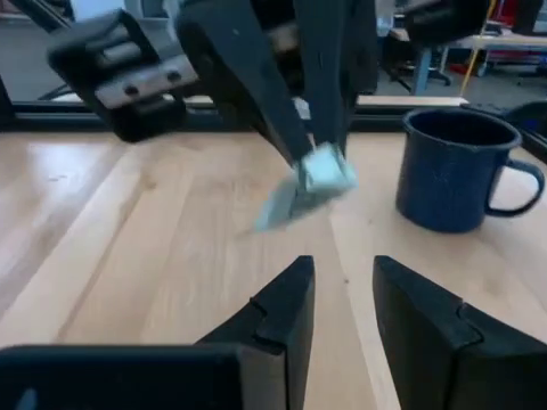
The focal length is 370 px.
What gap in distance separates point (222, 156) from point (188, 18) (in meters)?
0.327

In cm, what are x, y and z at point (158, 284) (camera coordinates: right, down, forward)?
(-8.3, 5.8, 27.8)

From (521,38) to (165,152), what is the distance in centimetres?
223.5

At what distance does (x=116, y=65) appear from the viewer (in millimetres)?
168

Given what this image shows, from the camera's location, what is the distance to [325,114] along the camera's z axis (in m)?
0.116

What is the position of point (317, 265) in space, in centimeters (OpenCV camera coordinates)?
(3.6, 4.9, 29.2)

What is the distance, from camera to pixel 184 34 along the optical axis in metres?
0.137

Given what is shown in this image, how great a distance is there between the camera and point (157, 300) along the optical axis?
264mm

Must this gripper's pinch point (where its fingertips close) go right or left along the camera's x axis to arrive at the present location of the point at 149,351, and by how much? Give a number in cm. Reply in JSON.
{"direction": "left", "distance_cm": 3.2}

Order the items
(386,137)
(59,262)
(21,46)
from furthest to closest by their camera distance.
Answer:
(21,46), (386,137), (59,262)

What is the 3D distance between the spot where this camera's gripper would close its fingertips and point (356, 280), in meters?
0.178

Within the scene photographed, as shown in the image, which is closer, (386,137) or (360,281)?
(360,281)

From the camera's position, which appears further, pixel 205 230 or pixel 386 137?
pixel 386 137

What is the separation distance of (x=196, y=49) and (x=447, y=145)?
0.219 meters

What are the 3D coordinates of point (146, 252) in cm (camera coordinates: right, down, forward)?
(-10.2, 3.8, 30.8)

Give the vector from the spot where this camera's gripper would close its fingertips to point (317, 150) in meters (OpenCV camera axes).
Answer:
(-0.007, -0.035, 0.003)

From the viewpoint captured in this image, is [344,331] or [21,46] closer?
[344,331]

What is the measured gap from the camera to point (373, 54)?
0.153 metres

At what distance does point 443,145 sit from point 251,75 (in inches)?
8.34

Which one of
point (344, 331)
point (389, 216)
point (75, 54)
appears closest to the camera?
point (75, 54)

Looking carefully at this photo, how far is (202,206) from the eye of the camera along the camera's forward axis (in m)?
0.365

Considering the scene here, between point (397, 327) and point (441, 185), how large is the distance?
0.253 meters

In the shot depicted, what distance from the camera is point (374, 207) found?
36.1cm

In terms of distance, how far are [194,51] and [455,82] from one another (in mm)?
3771

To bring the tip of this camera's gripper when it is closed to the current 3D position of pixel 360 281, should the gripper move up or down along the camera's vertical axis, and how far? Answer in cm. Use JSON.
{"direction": "down", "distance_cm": 3.9}

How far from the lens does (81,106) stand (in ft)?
1.784

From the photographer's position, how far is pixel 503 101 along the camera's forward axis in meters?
2.943
